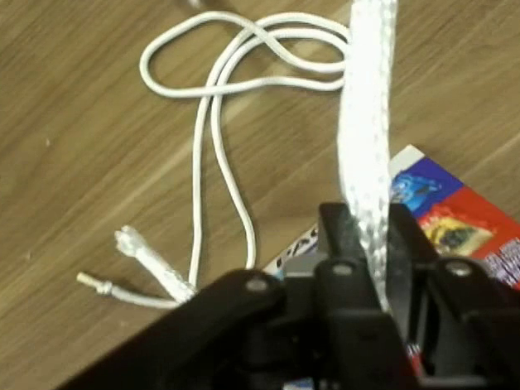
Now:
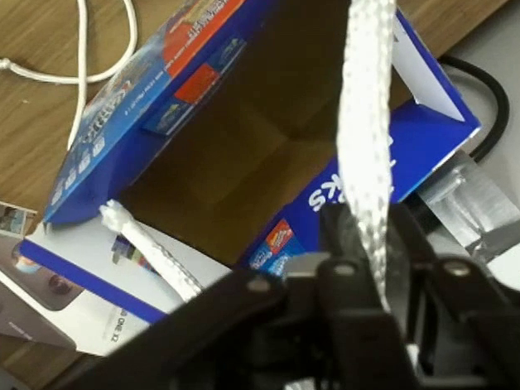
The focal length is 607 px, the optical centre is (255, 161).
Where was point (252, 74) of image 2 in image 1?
hidden
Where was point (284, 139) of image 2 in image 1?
hidden
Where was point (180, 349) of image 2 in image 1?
on the gripper
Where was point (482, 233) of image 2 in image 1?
out of view
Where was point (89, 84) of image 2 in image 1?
hidden
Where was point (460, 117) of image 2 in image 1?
out of view
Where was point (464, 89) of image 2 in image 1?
out of view
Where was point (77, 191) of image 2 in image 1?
out of view
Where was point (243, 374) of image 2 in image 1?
on the gripper
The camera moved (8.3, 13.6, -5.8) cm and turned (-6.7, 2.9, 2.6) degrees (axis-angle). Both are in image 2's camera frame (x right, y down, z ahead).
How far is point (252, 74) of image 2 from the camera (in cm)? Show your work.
Match in image 1: hidden, so can't triangulate
Estimated depth ~ 57.7 cm
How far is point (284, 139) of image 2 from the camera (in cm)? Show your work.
Match in image 1: hidden, so can't triangulate
Estimated depth ~ 60.7 cm
